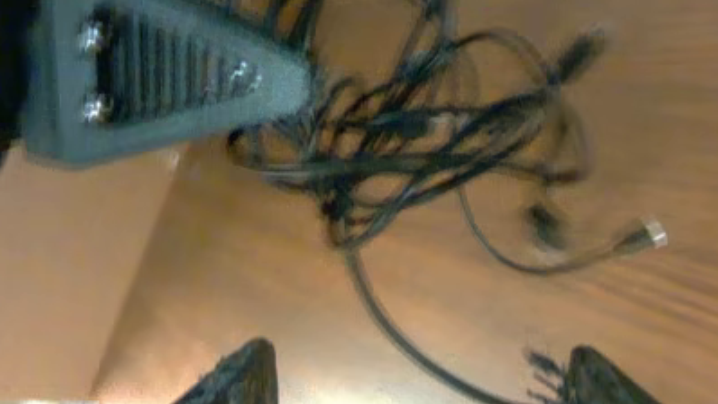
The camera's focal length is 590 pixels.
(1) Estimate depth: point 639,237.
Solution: Roughly 39.5 cm from the viewpoint.
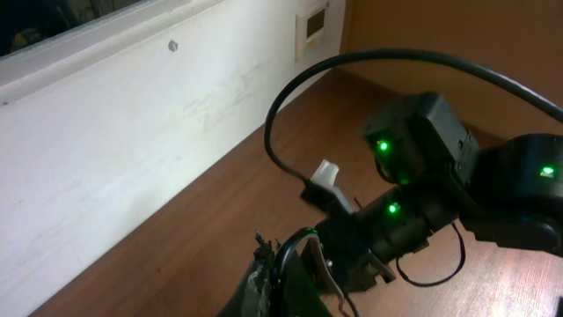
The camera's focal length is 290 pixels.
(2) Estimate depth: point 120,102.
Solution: Roughly 47.2 cm from the viewpoint.
